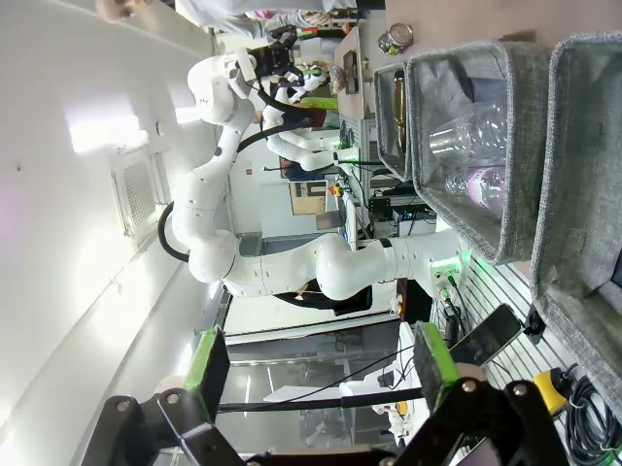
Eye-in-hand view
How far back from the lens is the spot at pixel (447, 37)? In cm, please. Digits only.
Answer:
52
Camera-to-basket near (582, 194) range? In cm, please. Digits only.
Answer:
24
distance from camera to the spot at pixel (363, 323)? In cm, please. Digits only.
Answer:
322
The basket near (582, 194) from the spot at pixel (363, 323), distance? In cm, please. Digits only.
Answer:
311
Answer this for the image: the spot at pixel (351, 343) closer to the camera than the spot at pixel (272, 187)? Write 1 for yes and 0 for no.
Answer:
1
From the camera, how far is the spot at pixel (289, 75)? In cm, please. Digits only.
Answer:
85
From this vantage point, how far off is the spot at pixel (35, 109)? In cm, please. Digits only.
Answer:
145
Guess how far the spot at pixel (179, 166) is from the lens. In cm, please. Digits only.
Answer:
363
